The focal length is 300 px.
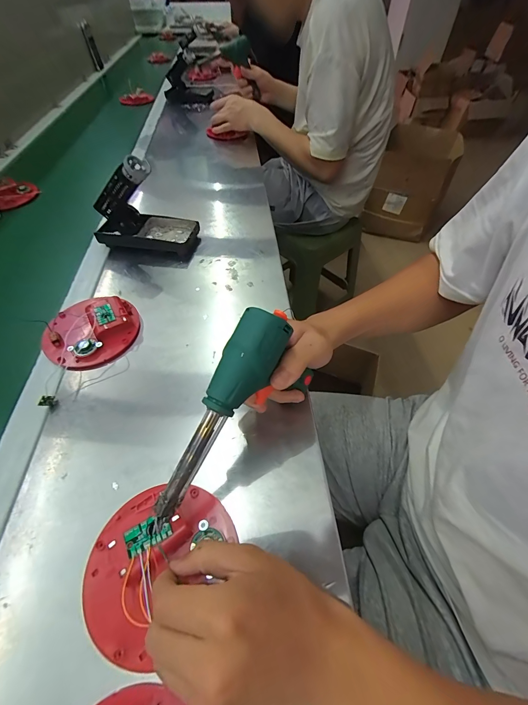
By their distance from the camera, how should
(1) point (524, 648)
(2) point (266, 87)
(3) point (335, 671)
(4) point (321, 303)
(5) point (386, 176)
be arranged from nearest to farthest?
(3) point (335, 671) < (1) point (524, 648) < (2) point (266, 87) < (4) point (321, 303) < (5) point (386, 176)

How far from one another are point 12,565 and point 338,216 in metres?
1.082

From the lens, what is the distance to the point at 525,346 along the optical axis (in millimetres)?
227

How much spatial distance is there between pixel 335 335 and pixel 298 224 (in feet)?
2.579

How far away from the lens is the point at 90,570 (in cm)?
24.6

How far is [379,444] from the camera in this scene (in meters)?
0.455

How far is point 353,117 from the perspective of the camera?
734 millimetres

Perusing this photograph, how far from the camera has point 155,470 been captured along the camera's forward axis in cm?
29.8

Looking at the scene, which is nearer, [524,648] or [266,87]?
[524,648]

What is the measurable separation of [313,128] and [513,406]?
2.632ft

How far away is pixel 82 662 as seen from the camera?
219 millimetres

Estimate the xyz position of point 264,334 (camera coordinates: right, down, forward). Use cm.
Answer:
(0.0, -1.4, 22.8)

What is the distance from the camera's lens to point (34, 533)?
26.8 cm

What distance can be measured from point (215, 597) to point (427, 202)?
2.168 m

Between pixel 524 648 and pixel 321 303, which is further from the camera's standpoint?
pixel 321 303

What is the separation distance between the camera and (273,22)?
32.08 inches

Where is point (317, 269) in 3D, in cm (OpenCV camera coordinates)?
(20.3, -31.4, 113.0)

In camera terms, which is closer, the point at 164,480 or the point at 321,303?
the point at 164,480

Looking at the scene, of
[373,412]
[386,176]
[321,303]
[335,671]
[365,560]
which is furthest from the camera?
[386,176]

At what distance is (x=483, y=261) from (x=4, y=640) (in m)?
0.544

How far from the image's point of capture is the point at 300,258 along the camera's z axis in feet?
3.549

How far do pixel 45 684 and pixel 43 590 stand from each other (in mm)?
58

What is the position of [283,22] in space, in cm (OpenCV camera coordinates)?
(5.1, -88.6, 80.3)
